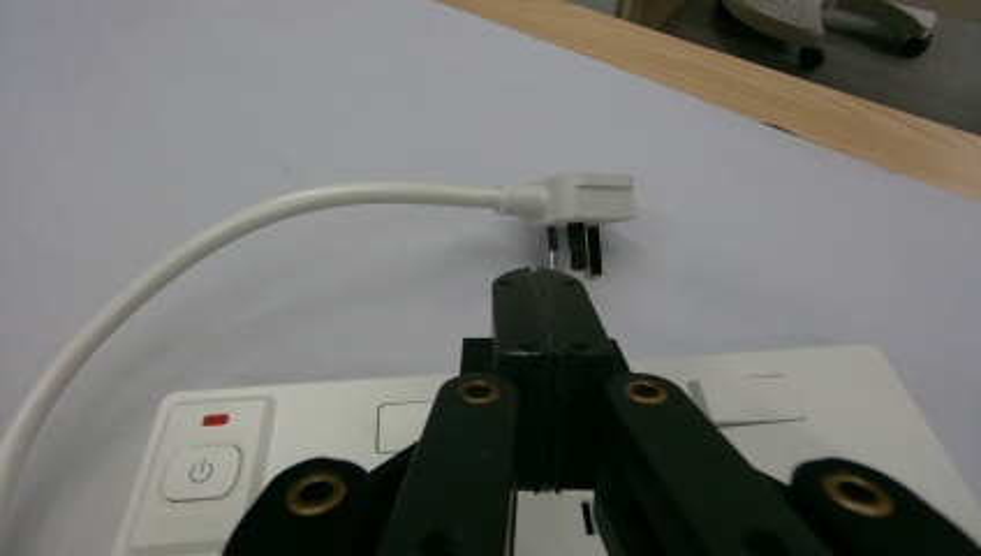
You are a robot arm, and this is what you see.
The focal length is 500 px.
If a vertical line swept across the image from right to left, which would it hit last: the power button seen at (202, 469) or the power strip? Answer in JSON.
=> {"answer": "the power button"}
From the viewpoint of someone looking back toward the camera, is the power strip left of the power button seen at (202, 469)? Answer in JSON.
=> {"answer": "yes"}
